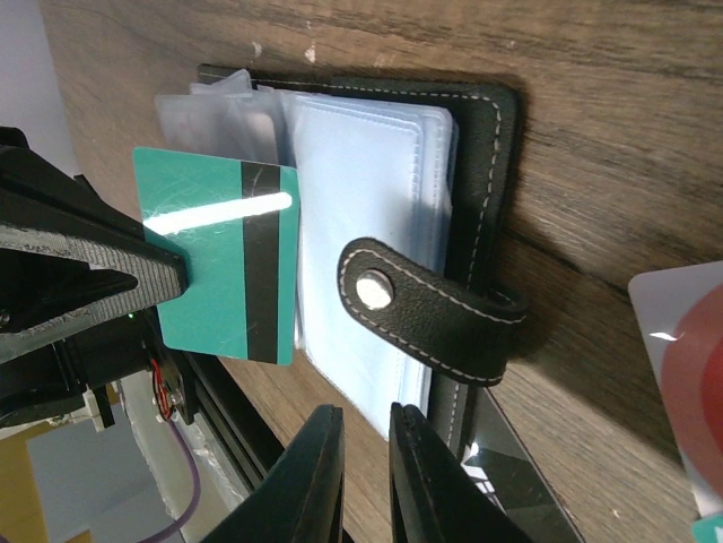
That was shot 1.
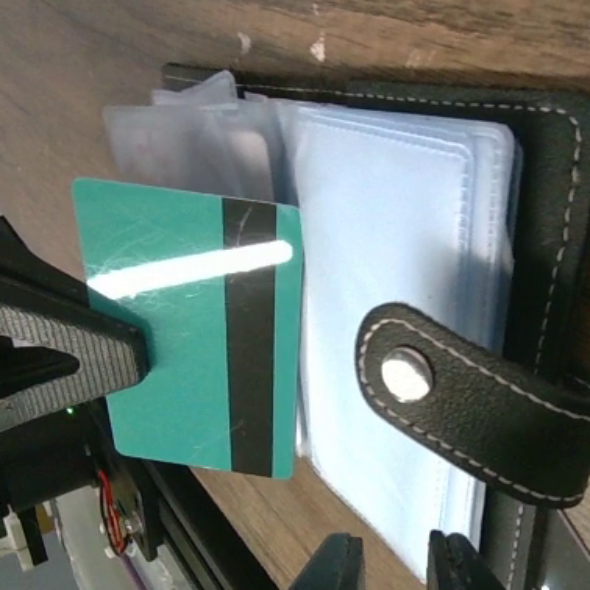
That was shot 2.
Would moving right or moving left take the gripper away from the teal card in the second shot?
right
